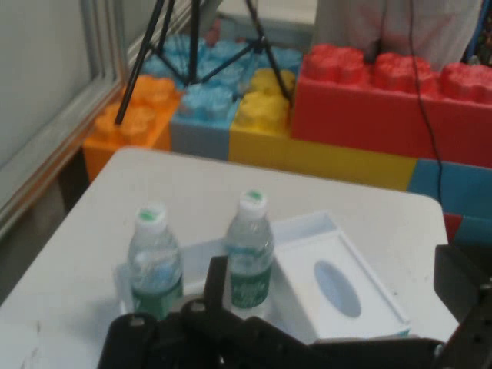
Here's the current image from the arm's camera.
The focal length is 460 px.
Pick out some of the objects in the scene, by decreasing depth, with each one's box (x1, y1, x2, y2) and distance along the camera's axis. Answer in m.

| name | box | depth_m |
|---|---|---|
| blue toy block | [208, 40, 253, 67] | 1.394 |
| blue toy block | [163, 35, 207, 62] | 1.391 |
| blue toy block | [258, 47, 303, 75] | 1.374 |
| blue toy block | [141, 55, 188, 89] | 1.293 |
| blue toy block | [198, 60, 251, 95] | 1.259 |
| yellow toy block | [249, 68, 296, 95] | 1.259 |
| blue toy block | [454, 216, 492, 247] | 1.184 |
| red toy block | [444, 214, 463, 242] | 1.181 |
| black tripod | [115, 0, 291, 125] | 1.150 |
| yellow toy block | [82, 75, 180, 181] | 1.143 |
| blue toy block | [170, 85, 239, 161] | 1.142 |
| yellow toy block | [228, 122, 291, 170] | 1.140 |
| yellow toy block | [234, 92, 289, 133] | 1.127 |
| yellow toy block | [284, 140, 417, 191] | 1.124 |
| blue toy block | [407, 159, 492, 219] | 1.118 |
| red toy block | [292, 45, 492, 168] | 1.031 |
| white tray | [115, 211, 410, 344] | 0.571 |
| plastic water bottle | [225, 191, 274, 318] | 0.519 |
| plastic water bottle | [128, 204, 182, 320] | 0.491 |

